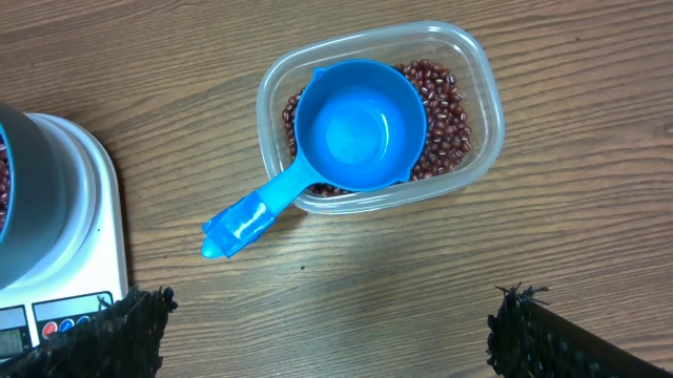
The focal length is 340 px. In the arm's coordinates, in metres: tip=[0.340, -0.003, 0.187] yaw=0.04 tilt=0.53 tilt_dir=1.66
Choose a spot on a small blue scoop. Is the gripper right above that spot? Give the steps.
Small blue scoop: at (361, 126)
Going straight down, the gripper lands at: (341, 252)
Offset right in the picture ≈ 0.015 m
Offset up in the picture ≈ 0.098 m
Picture right, in the arm's axes = (cos(yaw), sin(yaw)) = (cos(0.04), sin(0.04)) = (0.999, 0.040)
Picture up, in the arm's axes = (-sin(yaw), cos(yaw)) = (-0.040, 0.999)
Move = offset right × picture right + offset up × picture up = 0.015 × (0.999, 0.040) + 0.098 × (-0.040, 0.999) = (0.011, 0.099) m
Target = tip + move = (0.340, -0.003) + (0.011, 0.099) = (0.351, 0.096) m
Distance to move = √(0.011² + 0.099²) = 0.100 m
Lined up (within 0.02 m)? 0.100 ≥ 0.02, so no
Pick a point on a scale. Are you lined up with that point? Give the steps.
Scale: at (76, 281)
Going straight down, the gripper lands at: (341, 252)
Offset right in the picture ≈ -0.217 m
Offset up in the picture ≈ -0.025 m
Picture right, in the arm's axes = (cos(yaw), sin(yaw)) = (cos(0.04), sin(0.04)) = (0.999, 0.040)
Picture up, in the arm's axes = (-sin(yaw), cos(yaw)) = (-0.040, 0.999)
Move = offset right × picture right + offset up × picture up = -0.217 × (0.999, 0.040) + (-0.025) × (-0.040, 0.999) = (-0.216, -0.034) m
Target = tip + move = (0.340, -0.003) + (-0.216, -0.034) = (0.124, -0.037) m
Distance to move = √((-0.216)² + (-0.034)²) = 0.219 m
Lined up (within 0.02 m)? 0.219 ≥ 0.02, so no
